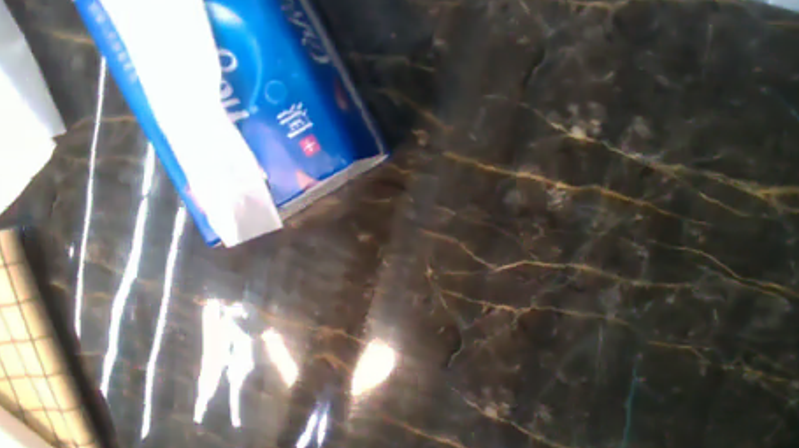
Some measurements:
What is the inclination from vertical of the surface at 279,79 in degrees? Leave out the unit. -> 79
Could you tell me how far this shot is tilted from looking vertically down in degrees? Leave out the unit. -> 23
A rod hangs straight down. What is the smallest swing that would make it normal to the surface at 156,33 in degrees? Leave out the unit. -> 1
